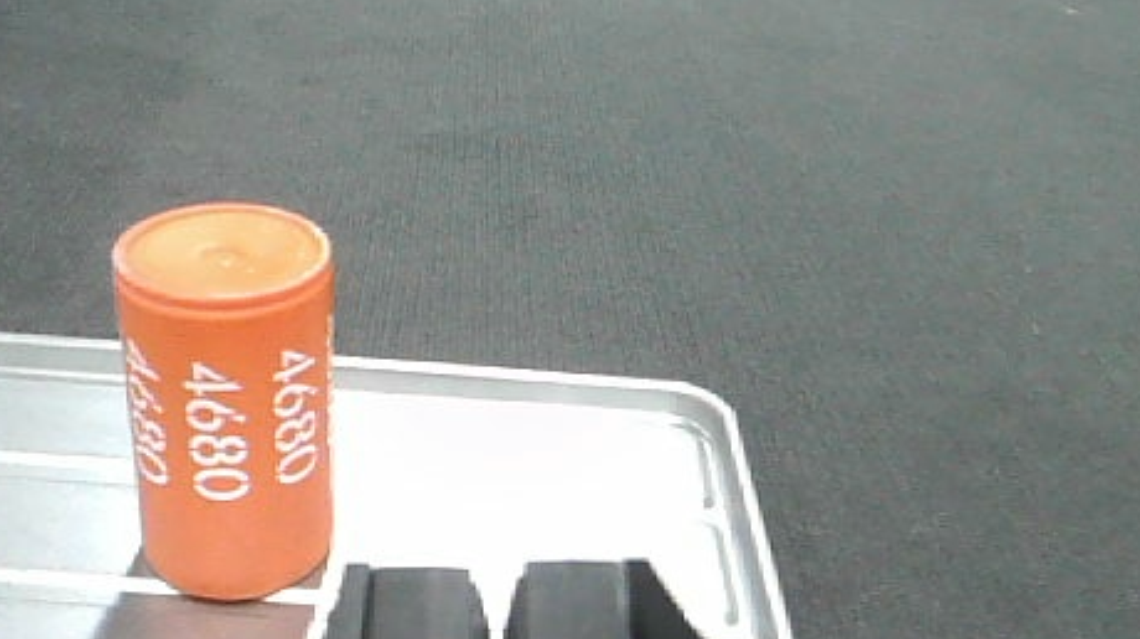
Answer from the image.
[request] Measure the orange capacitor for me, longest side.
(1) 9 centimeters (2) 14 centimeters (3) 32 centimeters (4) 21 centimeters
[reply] (1) 9 centimeters
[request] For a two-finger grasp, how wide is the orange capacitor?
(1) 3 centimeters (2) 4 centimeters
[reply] (2) 4 centimeters
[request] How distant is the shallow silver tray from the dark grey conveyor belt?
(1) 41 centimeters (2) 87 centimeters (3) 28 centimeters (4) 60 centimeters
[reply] (3) 28 centimeters
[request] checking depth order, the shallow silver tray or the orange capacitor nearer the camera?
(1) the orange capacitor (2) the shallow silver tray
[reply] (1) the orange capacitor
